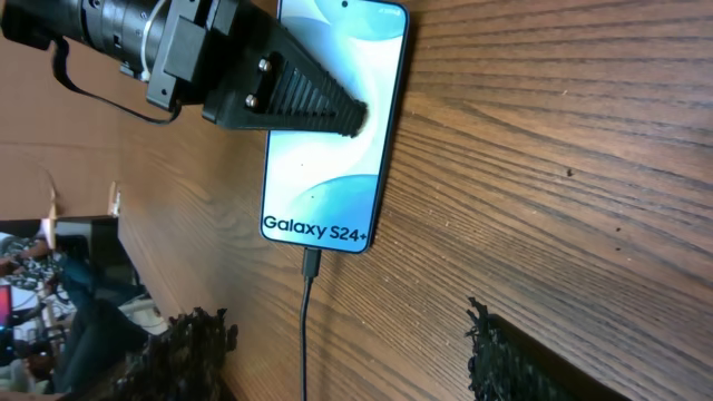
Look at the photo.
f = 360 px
the spot at (x=602, y=139) depth value: 15.3 cm
distance between the spot at (x=602, y=139) and the spot at (x=211, y=65): 18.9 cm
real distance the spot at (x=666, y=119) to the spot at (x=624, y=43): 3.5 cm
depth at the spot at (x=624, y=43): 14.6 cm
